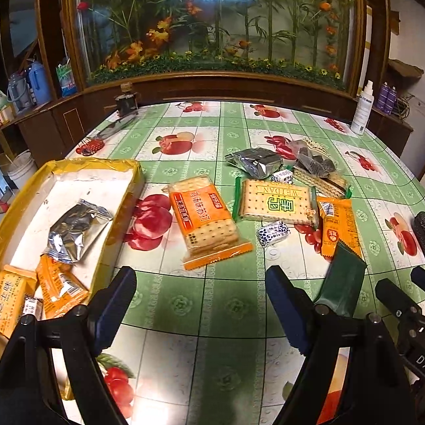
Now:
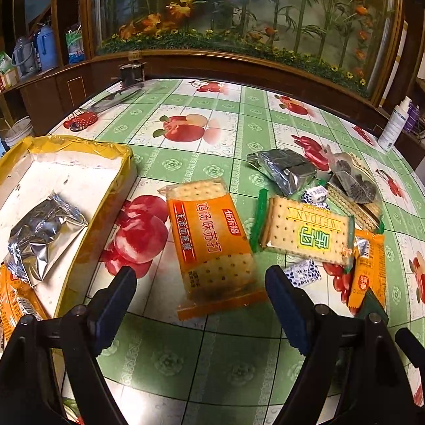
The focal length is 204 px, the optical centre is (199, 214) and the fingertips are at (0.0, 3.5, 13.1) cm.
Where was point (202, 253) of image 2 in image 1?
[196, 222]
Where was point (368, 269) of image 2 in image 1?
[335, 225]
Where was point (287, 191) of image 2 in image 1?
[257, 177]
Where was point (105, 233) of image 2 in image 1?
[125, 223]
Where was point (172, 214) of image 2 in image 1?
[173, 201]
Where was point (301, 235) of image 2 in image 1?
[269, 203]
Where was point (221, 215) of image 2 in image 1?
[208, 197]
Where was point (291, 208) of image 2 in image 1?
[258, 186]
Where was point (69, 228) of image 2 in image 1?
[98, 221]
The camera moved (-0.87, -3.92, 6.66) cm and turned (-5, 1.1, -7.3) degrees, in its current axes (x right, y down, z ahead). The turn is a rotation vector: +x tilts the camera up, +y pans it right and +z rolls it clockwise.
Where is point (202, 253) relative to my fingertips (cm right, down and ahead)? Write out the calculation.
In image 1: (196, 222)
Lens distortion: small
With the camera's turn undone = (196, 222) rotated by (5, -1.1, 7.3) degrees = (192, 204)
Shift in y = 204 − 253 = -49 px
Pixels from centre = 204 − 214 = -10 px
Depth = (focal length × move down − pixels from centre × move ahead) / shift = (204 × (-3.92) − (-10) × 6.66) / (-49) = (-799.68 − (-66.6)) / (-49) = -733.08 / (-49) = 15.0 cm
Right of the camera = (x − centre x) × depth / focal length = (202 − 199) × 15.0 / 204 = 0.2 cm
Down from the camera = (y − centre y) × depth / focal length = (253 − 214) × 15.0 / 204 = 2.9 cm
Offset = (right, down, depth) − fingertips = (0.2, 2.9, 15.0) − (0.0, 3.5, 13.1) = (0.2, -0.6, 1.9) cm
Between the fingers? no
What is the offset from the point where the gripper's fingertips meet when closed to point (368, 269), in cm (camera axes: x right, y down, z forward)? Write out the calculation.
In image 1: (335, 225)
Lens distortion: too large to triangulate
Estimated depth ≈ 14.5 cm
Right of the camera ≈ 16.8 cm
Down from the camera ≈ 5.5 cm
Offset = (right, down, depth) − fingertips = (16.8, 5.5, 14.5) − (0.0, 3.5, 13.1) = (16.8, 2.0, 1.4) cm
Between the fingers? no
